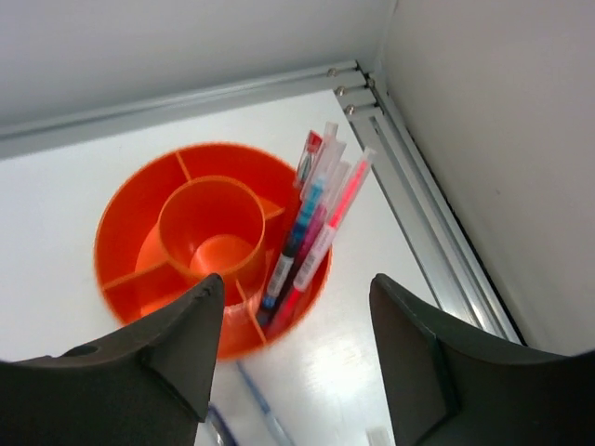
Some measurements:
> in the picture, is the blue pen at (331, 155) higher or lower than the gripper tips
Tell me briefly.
In the picture, the blue pen at (331, 155) appears higher than the gripper tips.
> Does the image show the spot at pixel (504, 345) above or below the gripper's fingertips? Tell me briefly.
In the image, the spot at pixel (504, 345) is below the gripper's fingertips.
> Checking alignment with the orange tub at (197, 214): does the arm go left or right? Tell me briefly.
Looks like left.
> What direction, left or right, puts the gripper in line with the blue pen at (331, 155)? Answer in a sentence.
I'd say right.
